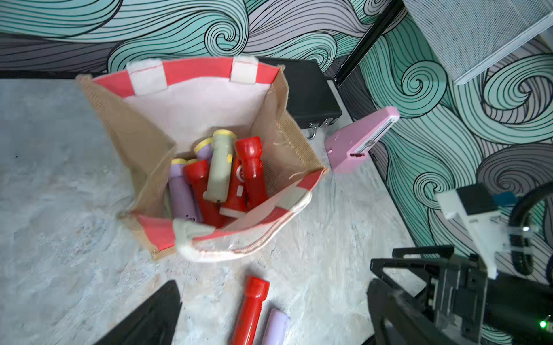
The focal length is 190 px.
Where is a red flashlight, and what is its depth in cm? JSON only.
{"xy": [248, 146], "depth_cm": 32.2}
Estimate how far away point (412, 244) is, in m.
0.592
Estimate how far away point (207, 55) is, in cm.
52.6
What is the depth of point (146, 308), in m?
0.074
